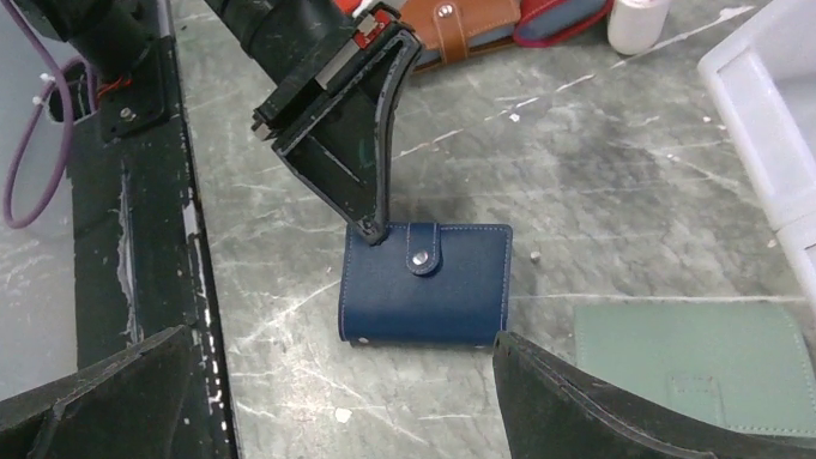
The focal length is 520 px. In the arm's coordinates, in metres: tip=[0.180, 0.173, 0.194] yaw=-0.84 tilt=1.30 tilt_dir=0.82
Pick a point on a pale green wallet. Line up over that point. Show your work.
Pale green wallet: at (706, 357)
Where the gripper would land: (438, 430)
Error right in the picture ≈ 0.142 m
Error up in the picture ≈ 0.026 m
Picture right, in the arm's axes = (cos(yaw), sin(yaw)) = (cos(-0.84), sin(-0.84)) = (0.667, -0.745)
Picture up, in the arm's axes = (-sin(yaw), cos(yaw)) = (0.745, 0.667)
Move = error right * picture right + error up * picture up = 0.142 * (0.667, -0.745) + 0.026 * (0.745, 0.667) = (0.114, -0.088) m
New position = tip + move = (0.180, 0.173) + (0.114, -0.088) = (0.294, 0.085) m
Length of the move = sqrt(0.114^2 + (-0.088)^2) = 0.144 m
Lined up before the move (within 0.02 m)? 0.144 >= 0.02, so no
